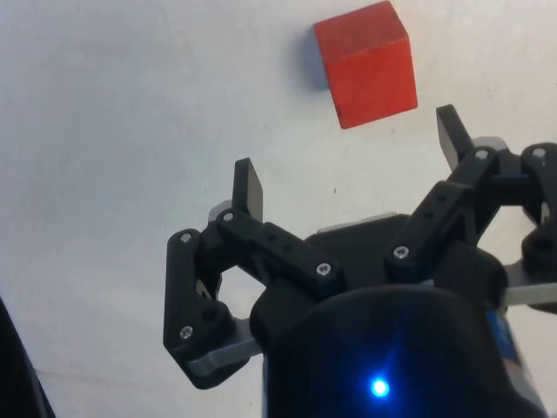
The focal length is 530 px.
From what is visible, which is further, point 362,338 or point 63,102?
point 63,102

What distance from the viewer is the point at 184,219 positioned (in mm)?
446

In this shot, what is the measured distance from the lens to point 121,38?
0.333m

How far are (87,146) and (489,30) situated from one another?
289mm

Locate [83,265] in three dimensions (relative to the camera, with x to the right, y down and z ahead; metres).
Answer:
(-0.175, 0.042, 0.474)

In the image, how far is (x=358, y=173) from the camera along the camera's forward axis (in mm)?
427

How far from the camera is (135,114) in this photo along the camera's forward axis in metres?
0.372

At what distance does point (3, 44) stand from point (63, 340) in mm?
326

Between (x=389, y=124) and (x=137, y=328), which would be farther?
(x=137, y=328)

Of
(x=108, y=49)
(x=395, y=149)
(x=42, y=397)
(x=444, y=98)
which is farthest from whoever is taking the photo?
(x=42, y=397)

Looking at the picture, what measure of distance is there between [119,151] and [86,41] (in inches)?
3.34

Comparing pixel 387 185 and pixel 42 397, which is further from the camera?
pixel 42 397

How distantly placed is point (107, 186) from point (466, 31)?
0.926 ft

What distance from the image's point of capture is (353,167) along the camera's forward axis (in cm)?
42.2

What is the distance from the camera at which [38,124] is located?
1.217 feet

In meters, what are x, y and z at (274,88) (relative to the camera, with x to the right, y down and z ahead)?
(-0.004, -0.090, 0.366)

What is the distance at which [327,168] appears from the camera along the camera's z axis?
0.420m

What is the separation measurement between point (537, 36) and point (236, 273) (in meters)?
0.310

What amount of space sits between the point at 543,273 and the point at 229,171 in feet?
0.992

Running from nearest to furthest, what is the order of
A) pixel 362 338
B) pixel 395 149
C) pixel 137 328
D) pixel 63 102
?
pixel 362 338 < pixel 63 102 < pixel 395 149 < pixel 137 328

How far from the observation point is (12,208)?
0.422 m

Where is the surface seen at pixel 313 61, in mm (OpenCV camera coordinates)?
(22, -105, 355)

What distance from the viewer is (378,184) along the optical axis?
0.437 meters
